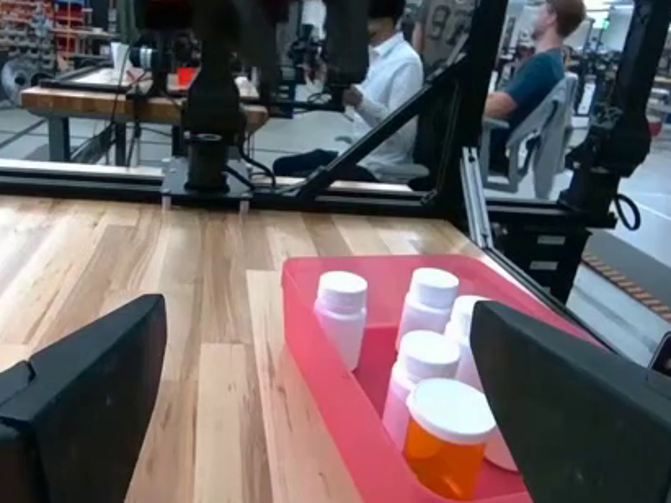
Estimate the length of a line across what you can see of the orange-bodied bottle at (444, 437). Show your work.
True size ≈ 3.8 cm
Endpoints: (408, 426), (483, 449)
Apparent size = √((483 − 408)² + (449 − 426)²) = 78 px
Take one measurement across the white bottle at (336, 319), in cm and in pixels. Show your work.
True size ≈ 3.4 cm
Endpoints: (318, 319), (364, 321)
Apparent size = √((364 − 318)² + (321 − 319)²) = 46 px
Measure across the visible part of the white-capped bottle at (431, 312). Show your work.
True size ≈ 3.5 cm
Endpoints: (403, 304), (448, 318)
Apparent size = √((448 − 403)² + (318 − 304)²) = 47 px
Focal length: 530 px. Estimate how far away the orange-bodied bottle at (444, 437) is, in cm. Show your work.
Depth = focal length × true size / apparent size = 530 × 3.8 / 78 = 25.8 cm
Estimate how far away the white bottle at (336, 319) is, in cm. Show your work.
Depth = focal length × true size / apparent size = 530 × 3.4 / 46 = 39.2 cm
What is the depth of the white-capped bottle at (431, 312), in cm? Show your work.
Depth = focal length × true size / apparent size = 530 × 3.5 / 47 = 39.5 cm
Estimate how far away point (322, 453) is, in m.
0.334
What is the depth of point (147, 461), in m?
0.314
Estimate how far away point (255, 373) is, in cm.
40.5
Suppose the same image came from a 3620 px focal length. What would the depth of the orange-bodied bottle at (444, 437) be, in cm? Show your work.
Depth = focal length × true size / apparent size = 3620 × 3.8 / 78 = 176.4 cm
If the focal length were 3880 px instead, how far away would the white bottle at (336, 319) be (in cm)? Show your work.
Depth = focal length × true size / apparent size = 3880 × 3.4 / 46 = 286.8 cm
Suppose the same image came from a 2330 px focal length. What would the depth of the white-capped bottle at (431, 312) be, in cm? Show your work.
Depth = focal length × true size / apparent size = 2330 × 3.5 / 47 = 173.5 cm
